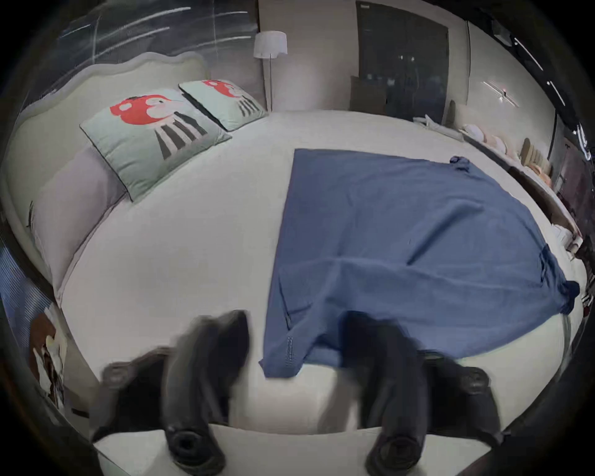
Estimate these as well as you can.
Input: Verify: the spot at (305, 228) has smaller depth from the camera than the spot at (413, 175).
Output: Yes.
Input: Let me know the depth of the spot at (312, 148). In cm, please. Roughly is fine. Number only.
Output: 38
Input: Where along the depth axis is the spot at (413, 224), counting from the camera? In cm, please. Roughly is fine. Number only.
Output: 21
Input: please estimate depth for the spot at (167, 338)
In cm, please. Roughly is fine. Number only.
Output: 12
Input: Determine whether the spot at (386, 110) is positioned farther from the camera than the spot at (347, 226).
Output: Yes.
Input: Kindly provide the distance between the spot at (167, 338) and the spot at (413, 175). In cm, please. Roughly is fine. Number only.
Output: 44
